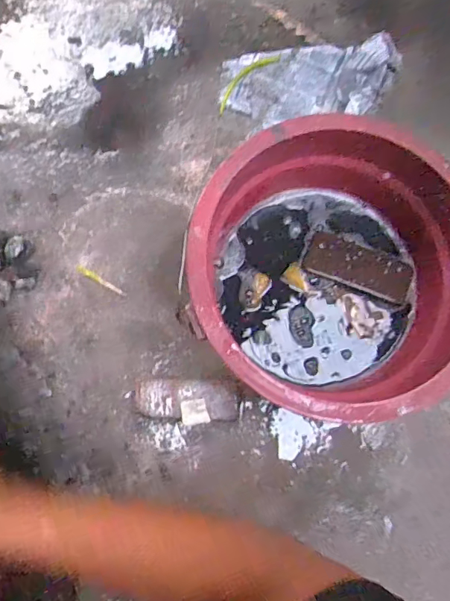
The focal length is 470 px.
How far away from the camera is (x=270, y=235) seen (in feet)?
1.72

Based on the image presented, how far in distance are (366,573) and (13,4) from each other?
917 millimetres

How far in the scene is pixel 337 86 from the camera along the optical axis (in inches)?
27.78

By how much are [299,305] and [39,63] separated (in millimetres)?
520

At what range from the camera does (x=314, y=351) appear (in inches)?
19.71

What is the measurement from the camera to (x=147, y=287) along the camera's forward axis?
61.6cm

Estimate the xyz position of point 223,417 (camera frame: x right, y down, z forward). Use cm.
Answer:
(-0.2, 14.3, 57.4)

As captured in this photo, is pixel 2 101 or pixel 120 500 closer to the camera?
pixel 120 500

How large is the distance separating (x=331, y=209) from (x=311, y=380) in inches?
7.63

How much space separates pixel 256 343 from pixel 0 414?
1.068 feet

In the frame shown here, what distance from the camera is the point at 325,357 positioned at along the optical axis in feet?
1.63

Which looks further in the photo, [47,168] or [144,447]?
[47,168]

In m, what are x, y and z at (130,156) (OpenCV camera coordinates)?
(-0.133, -0.202, 0.658)

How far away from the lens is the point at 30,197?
0.64 meters

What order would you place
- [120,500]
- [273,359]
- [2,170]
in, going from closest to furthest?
[273,359]
[120,500]
[2,170]

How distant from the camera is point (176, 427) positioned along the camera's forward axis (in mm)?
569

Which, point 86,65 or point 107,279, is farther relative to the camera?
point 86,65

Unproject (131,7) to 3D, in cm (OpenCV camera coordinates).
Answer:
(-14.1, -44.2, 71.2)

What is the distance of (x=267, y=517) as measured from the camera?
0.56 meters

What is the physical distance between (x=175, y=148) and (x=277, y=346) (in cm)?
33.9

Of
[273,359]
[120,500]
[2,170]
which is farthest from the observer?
[2,170]

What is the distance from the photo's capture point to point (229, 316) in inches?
19.92

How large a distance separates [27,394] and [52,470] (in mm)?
96
